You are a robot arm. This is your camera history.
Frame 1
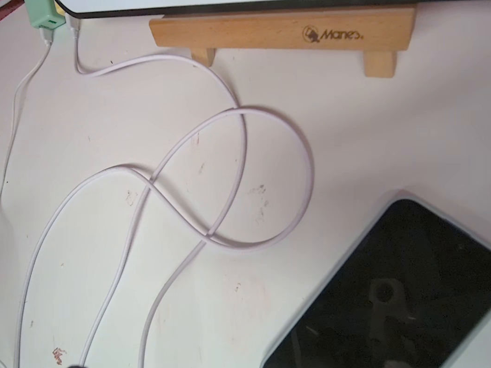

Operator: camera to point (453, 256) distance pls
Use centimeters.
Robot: 18.2
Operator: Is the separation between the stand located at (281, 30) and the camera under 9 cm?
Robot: no
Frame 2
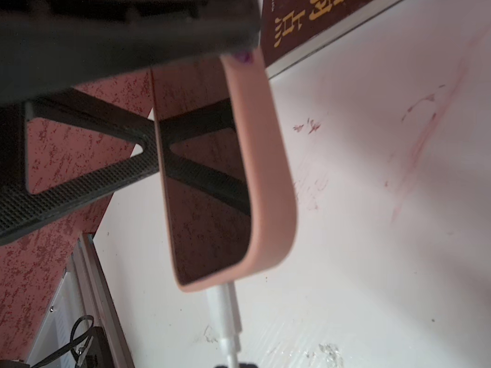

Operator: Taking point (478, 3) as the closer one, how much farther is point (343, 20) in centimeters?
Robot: 5.3
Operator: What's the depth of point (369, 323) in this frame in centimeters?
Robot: 17.3
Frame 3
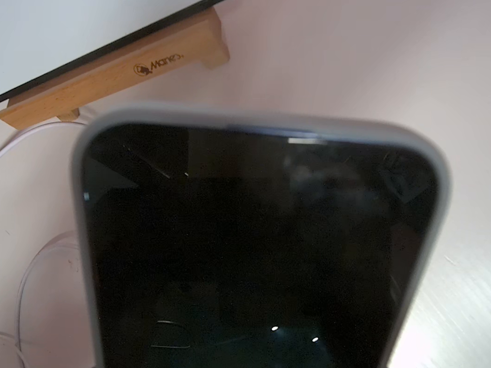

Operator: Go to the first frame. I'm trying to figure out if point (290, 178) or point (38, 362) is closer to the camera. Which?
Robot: point (290, 178)
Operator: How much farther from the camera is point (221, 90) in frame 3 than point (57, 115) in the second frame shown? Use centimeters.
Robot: 12.7
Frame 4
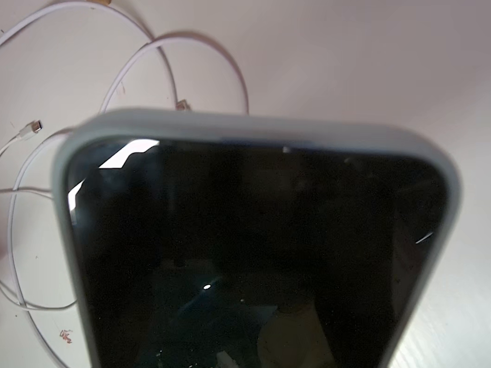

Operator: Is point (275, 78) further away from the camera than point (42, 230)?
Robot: no
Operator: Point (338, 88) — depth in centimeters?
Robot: 21.6
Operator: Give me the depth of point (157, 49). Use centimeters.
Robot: 25.9
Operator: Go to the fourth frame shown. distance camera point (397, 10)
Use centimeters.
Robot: 20.6
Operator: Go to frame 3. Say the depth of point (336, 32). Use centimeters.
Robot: 23.5
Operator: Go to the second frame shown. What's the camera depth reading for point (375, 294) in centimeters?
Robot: 17.6
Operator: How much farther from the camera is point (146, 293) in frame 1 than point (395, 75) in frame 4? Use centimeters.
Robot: 5.6
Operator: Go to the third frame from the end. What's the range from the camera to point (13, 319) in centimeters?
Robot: 55.0
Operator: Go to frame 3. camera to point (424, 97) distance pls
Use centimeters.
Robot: 21.9
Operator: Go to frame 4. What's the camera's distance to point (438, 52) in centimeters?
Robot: 19.8
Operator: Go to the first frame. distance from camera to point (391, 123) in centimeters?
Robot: 22.8
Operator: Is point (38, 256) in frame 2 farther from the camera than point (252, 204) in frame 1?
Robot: yes
